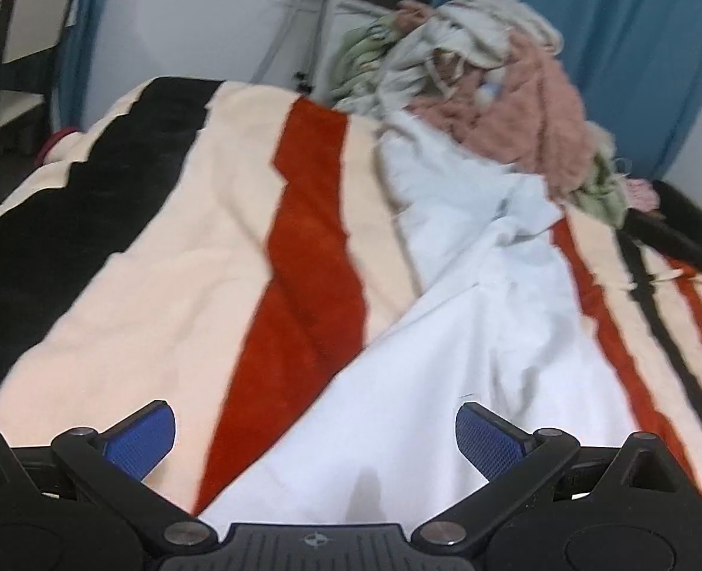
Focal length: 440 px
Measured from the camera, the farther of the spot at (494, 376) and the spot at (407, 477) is the spot at (494, 376).
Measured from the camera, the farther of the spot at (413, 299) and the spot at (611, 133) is the spot at (611, 133).
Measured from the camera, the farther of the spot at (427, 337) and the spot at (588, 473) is the spot at (427, 337).
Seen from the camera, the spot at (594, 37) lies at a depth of 56.5 inches.
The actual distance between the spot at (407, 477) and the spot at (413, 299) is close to 6.4 inches.
